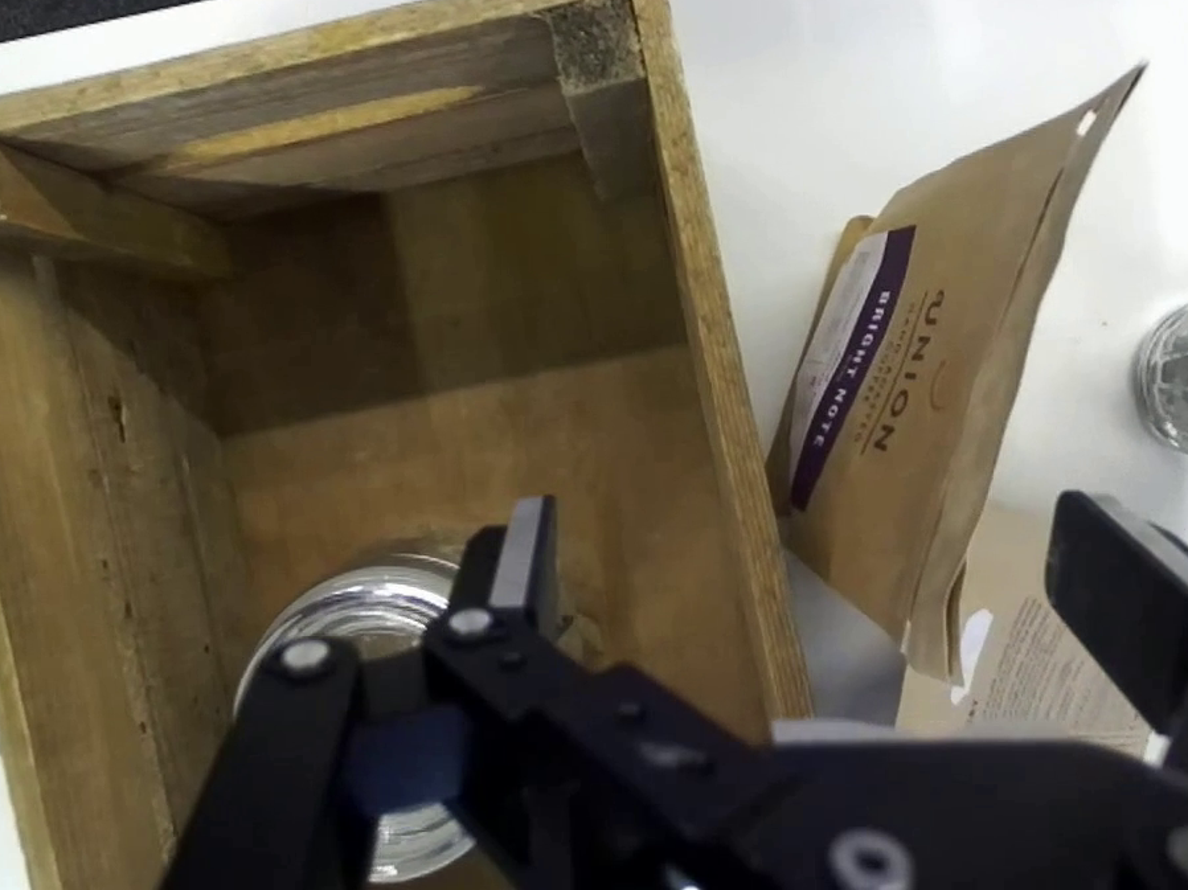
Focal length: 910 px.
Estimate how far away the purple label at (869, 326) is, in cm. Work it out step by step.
True span ≈ 9.4 cm
Edges: (794, 506), (911, 227)
Span in pixels = √((911 - 794)² + (506 - 227)²) = 303 px
Distance = focal length · true span / span in pixels = 910 · 9.4 / 303 = 28.2 cm
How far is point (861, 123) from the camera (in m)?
0.368
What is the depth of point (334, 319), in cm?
37.7
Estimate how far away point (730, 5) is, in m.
0.370
